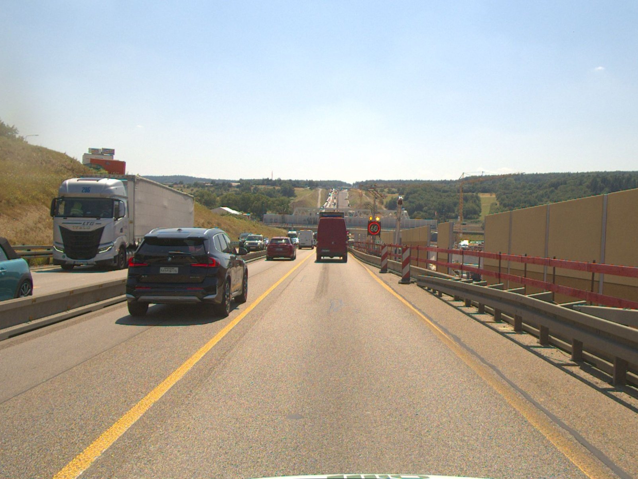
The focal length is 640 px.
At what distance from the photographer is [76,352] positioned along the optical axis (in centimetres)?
855

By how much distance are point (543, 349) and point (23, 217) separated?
129 ft

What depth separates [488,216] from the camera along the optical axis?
3321 centimetres

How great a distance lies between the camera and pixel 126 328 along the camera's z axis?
34.7 feet

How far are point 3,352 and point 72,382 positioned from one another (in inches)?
86.3

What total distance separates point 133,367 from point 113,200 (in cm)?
2128

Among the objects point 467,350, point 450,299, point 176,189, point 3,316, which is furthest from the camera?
point 176,189

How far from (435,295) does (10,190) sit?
1411 inches

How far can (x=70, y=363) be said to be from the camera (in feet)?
25.5

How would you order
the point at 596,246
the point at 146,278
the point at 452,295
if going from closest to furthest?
the point at 146,278 < the point at 452,295 < the point at 596,246

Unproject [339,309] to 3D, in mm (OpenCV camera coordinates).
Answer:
(423, 1389, 13508)

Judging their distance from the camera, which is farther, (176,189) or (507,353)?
(176,189)

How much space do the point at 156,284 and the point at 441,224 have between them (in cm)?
3809

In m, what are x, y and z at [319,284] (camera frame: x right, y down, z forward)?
(0.02, 1.36, 20.65)

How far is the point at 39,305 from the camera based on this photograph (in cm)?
1062

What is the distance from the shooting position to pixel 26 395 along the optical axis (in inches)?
244

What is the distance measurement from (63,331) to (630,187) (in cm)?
1453

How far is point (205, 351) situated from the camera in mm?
8596

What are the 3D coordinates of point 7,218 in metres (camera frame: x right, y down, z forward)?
(-18.51, -1.16, 39.08)

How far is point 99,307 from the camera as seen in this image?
1316cm

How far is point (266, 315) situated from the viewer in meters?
12.4

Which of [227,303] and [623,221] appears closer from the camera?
[227,303]

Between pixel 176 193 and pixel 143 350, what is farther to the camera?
pixel 176 193
